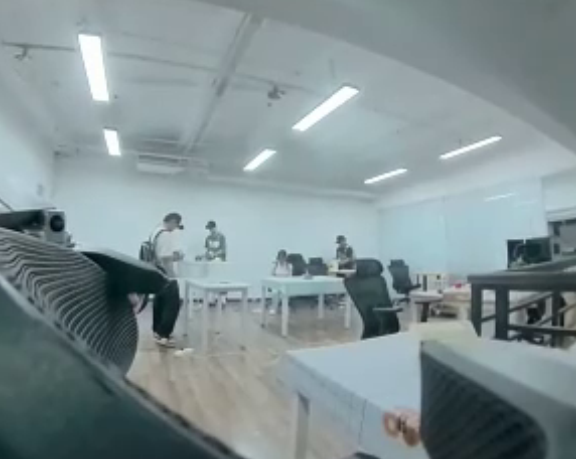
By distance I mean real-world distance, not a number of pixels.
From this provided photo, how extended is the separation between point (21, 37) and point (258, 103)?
3.347 meters

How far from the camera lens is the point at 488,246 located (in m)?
5.182

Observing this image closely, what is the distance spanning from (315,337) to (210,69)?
12.161 feet

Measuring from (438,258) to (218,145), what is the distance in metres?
4.903

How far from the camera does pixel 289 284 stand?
4.219 metres

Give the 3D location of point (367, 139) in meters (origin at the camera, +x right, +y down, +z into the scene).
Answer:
(1.522, -1.657, 5.569)

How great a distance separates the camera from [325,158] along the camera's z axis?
6.085 metres

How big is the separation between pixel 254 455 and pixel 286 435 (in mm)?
296

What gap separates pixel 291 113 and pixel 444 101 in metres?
2.448

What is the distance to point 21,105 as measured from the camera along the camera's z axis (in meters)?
3.340

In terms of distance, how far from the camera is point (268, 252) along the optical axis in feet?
20.537

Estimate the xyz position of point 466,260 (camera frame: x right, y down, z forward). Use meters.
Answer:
(3.309, 0.612, 5.410)

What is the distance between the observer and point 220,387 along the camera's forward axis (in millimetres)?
2355

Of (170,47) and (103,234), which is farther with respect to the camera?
(103,234)

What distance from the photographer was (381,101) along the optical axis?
442.8 cm

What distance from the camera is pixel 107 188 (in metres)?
5.437

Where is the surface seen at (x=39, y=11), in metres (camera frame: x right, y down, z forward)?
(-2.353, -2.108, 1.904)

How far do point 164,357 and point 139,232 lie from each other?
347.6cm

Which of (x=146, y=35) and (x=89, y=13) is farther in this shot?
(x=146, y=35)

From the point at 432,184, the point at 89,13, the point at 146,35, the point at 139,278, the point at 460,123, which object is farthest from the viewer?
the point at 432,184

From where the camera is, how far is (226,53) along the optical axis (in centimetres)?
311.1

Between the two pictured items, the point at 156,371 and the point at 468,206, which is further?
the point at 468,206

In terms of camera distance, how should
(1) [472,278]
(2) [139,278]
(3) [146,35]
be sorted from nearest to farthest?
(2) [139,278], (1) [472,278], (3) [146,35]
